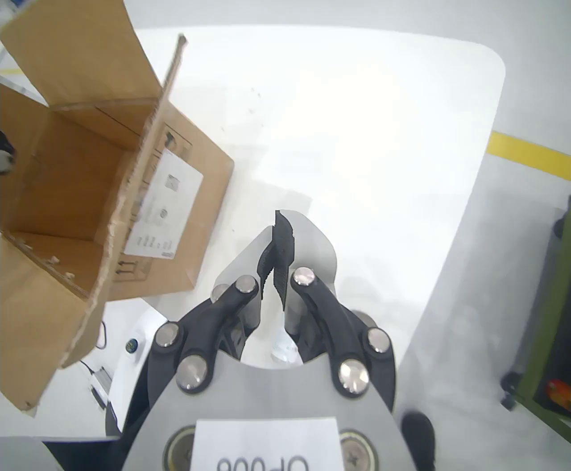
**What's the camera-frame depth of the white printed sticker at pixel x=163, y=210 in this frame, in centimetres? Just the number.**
26.3

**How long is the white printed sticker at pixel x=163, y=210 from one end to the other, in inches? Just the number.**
5.0

